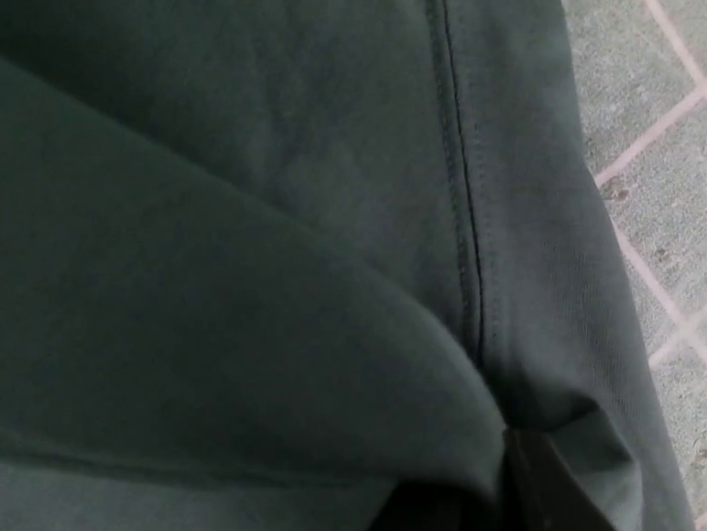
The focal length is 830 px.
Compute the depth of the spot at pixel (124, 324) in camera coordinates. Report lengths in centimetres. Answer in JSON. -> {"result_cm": 14.7}
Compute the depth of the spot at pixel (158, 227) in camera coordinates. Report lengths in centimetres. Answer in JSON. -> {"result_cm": 14.8}
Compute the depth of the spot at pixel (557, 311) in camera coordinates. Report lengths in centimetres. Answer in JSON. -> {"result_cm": 18.4}
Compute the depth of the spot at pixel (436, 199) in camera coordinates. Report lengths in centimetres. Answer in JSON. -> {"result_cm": 18.1}
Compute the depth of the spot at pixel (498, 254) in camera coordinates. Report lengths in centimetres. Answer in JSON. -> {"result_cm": 18.2}
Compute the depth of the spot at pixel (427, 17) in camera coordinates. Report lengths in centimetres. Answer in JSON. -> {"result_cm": 17.7}
